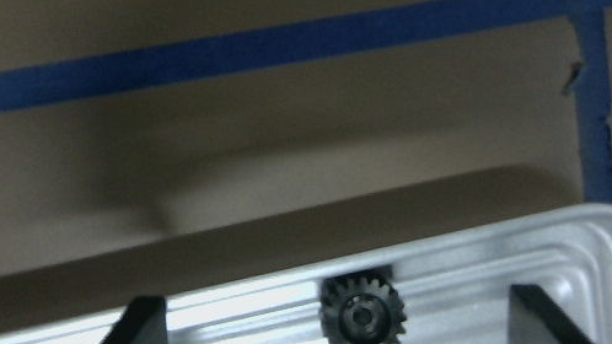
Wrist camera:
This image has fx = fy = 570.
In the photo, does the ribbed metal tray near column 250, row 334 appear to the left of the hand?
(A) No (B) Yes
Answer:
(B)
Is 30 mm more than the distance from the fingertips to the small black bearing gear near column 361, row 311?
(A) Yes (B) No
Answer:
(A)
